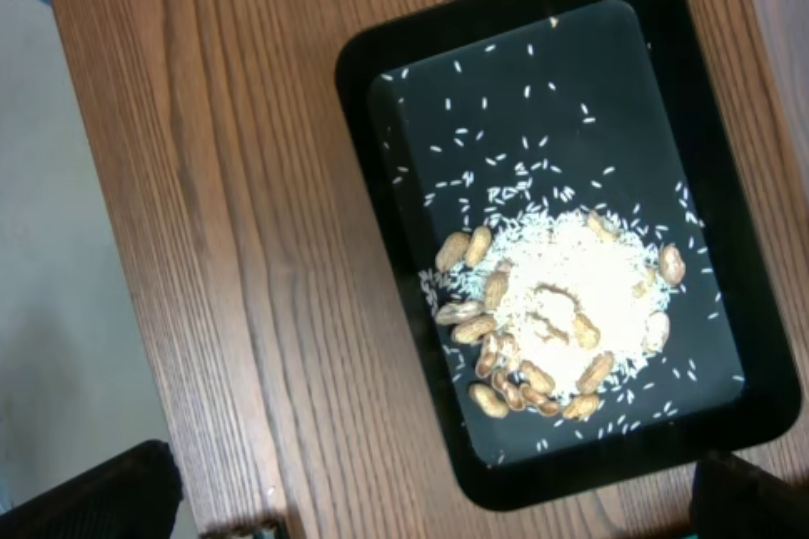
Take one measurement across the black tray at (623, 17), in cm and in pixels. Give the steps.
Physical span ≈ 19.2 cm
Opposite edges: (399, 283), (738, 182)
Span in the image = √((738 - 399)² + (283 - 182)²) = 354 px
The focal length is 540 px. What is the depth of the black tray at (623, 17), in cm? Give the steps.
Distance = focal length × physical span / span in the image = 540 × 19.2 / 354 = 29.3 cm
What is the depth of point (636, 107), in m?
0.316
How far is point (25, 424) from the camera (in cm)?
120.9
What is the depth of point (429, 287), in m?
0.326
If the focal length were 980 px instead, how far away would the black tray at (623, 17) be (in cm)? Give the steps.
Distance = focal length × physical span / span in the image = 980 × 19.2 / 354 = 53.2 cm
